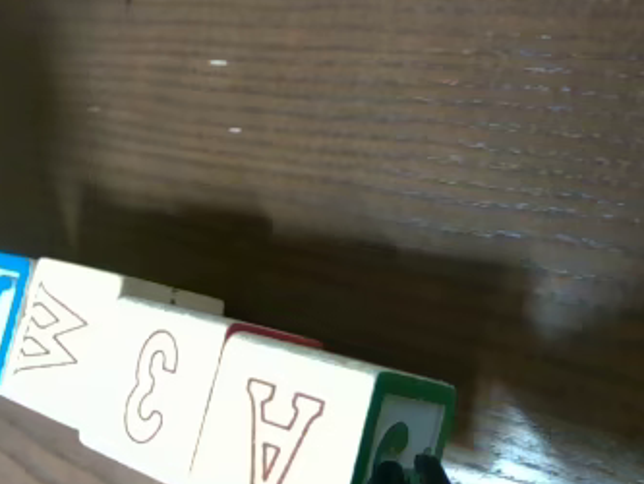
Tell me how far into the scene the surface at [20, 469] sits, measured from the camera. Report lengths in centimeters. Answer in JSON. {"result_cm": 19.6}
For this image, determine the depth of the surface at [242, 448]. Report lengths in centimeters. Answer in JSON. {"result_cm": 9.9}
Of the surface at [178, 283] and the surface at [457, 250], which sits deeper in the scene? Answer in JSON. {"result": "surface at [178, 283]"}
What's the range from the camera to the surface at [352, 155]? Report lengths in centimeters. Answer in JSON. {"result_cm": 13.8}
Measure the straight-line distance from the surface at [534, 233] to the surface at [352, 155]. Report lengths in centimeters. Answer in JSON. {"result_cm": 4.3}
